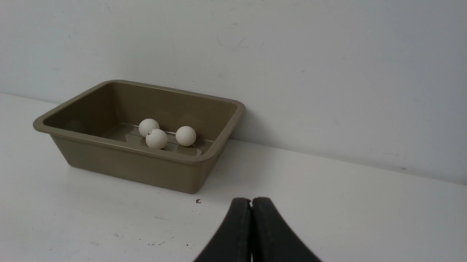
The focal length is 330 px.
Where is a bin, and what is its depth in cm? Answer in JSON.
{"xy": [128, 165], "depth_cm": 53.2}
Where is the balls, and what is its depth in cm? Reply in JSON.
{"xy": [156, 139], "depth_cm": 62.8}
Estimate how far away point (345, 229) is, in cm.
50.3
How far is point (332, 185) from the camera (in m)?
0.593
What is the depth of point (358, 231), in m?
0.502
